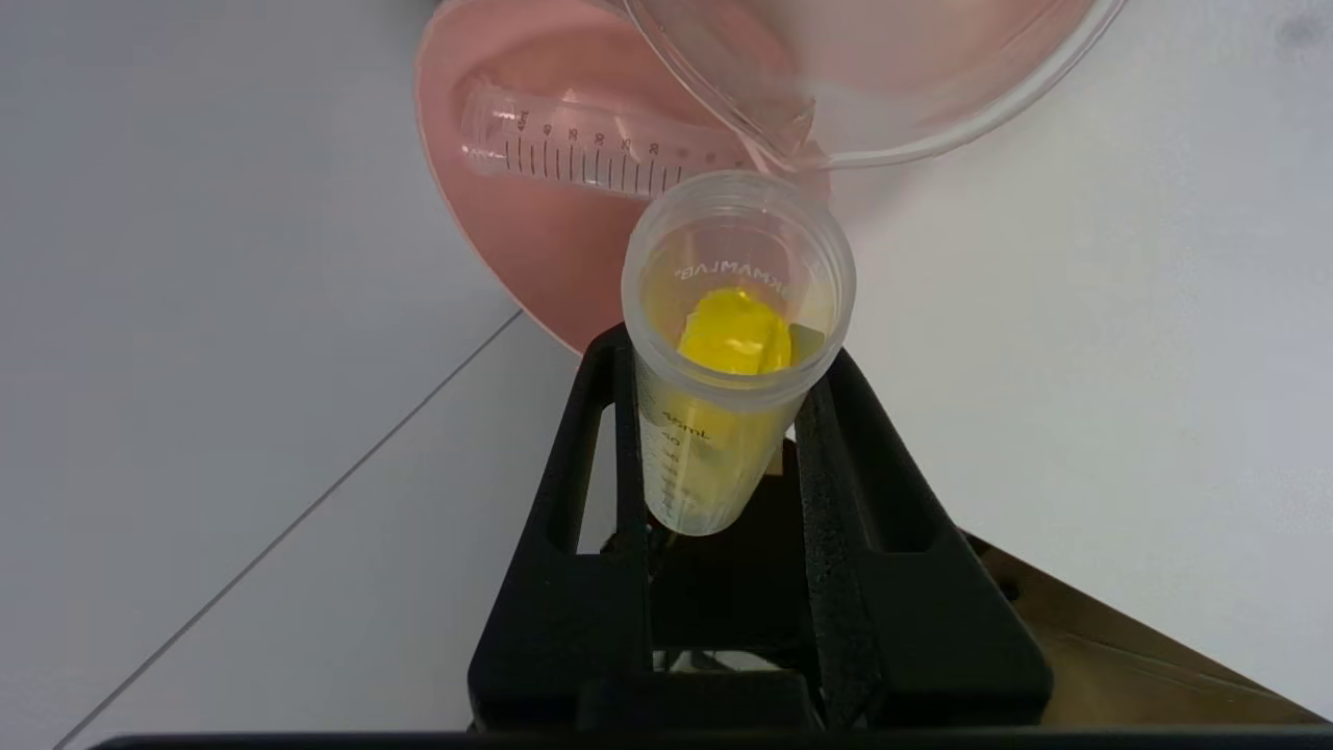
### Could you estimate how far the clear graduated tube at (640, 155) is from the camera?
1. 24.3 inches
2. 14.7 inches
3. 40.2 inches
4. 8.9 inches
4.

